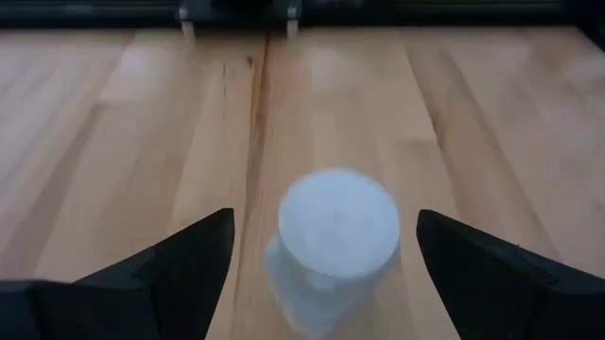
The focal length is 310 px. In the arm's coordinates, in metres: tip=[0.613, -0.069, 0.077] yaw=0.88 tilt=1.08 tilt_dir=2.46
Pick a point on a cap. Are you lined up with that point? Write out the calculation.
Cap: pixel (338, 225)
Spot straight below the gripper: (332, 226)
Error right in the picture ~ 0.001 m
Error up in the picture ~ -0.007 m
Picture right, in the arm's axes = (cos(yaw), sin(yaw)) = (cos(0.88), sin(0.88)) = (0.637, 0.771)
Picture up, in the arm's axes = (-sin(yaw), cos(yaw)) = (-0.771, 0.637)
Move = error right * picture right + error up * picture up = 0.001 * (0.637, 0.771) + (-0.007) * (-0.771, 0.637) = (0.006, -0.004) m
Goal = tip + move = (0.613, -0.069) + (0.006, -0.004) = (0.619, -0.073) m
Length of the move = sqrt(0.006**2 + (-0.004)**2) = 0.007 m
Lined up (within 0.02 m)? 0.007 < 0.02, so yes
